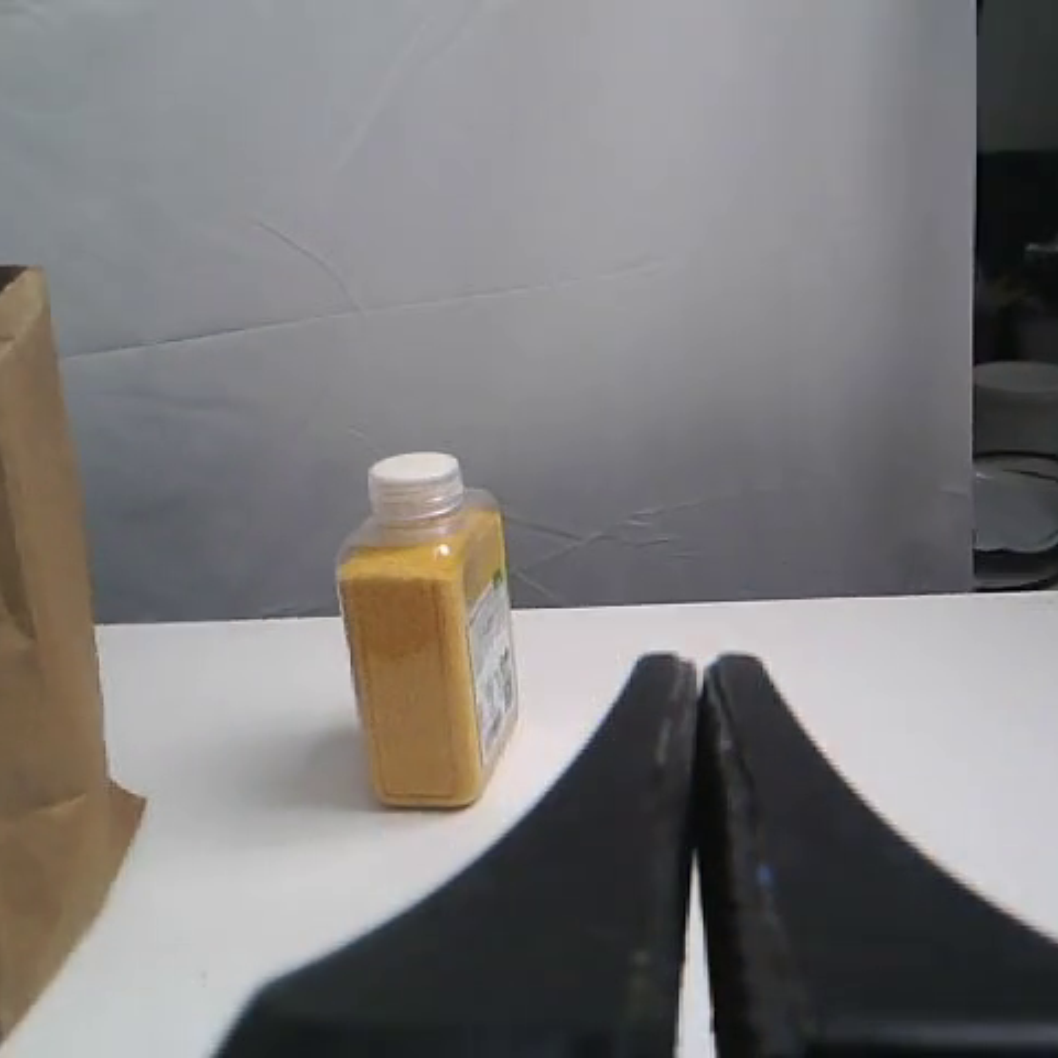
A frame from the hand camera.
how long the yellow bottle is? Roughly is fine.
166 millimetres
